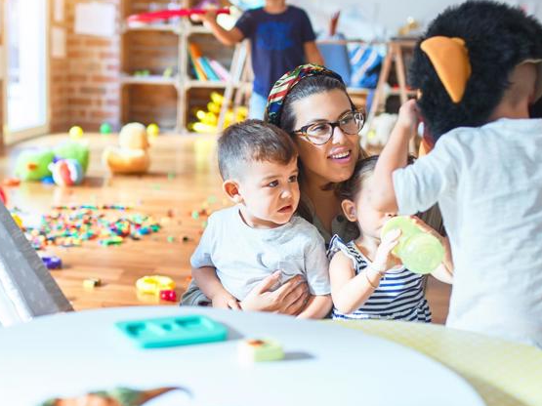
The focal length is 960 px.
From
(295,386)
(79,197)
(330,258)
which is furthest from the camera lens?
(79,197)

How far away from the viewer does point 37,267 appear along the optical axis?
2.31 m

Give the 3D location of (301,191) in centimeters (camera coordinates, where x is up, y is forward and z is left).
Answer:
(2, 191, -6)

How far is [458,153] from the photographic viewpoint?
1269 mm

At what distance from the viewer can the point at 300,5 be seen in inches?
292

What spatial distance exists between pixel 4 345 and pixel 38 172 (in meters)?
4.08

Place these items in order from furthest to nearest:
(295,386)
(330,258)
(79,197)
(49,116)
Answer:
(49,116), (79,197), (330,258), (295,386)

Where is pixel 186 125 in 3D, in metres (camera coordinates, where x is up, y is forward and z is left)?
(0.62, 7.68, 0.68)

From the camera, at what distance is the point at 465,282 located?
131 centimetres

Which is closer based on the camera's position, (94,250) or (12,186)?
(94,250)

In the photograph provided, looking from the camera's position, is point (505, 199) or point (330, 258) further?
point (330, 258)

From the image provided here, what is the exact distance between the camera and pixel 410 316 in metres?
1.76

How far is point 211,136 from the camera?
24.5 feet

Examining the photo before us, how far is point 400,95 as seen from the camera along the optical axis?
23.9 feet

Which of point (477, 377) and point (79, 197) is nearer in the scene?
point (477, 377)

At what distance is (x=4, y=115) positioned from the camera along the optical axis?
6.31 m

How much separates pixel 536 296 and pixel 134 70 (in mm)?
6845

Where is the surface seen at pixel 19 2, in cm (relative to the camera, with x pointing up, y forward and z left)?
(146, 694, 183)

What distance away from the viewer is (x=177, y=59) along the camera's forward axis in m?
7.85

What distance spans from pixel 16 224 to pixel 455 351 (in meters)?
1.39

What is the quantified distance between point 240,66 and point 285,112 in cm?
544

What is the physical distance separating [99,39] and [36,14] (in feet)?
2.15

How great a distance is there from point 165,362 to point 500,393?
384mm
